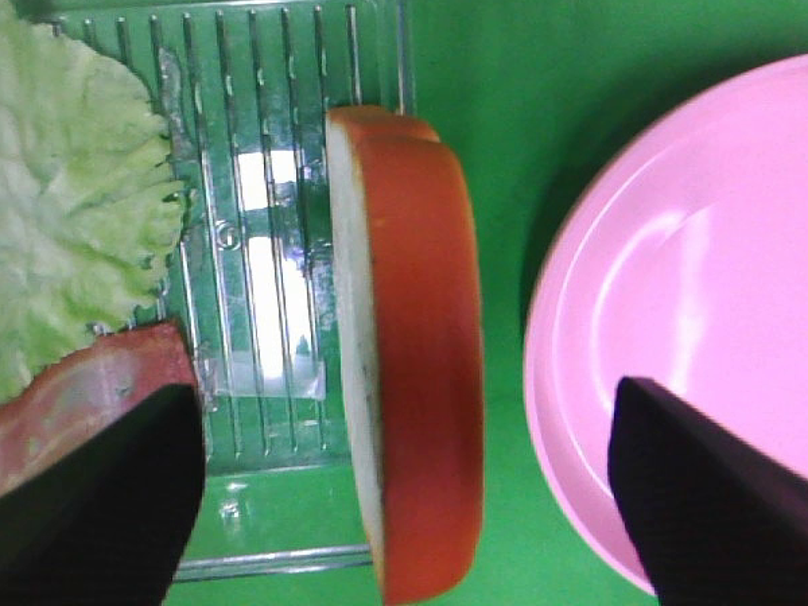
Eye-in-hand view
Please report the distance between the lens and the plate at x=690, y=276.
About 24.7 centimetres.
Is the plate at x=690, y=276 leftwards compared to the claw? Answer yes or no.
No.
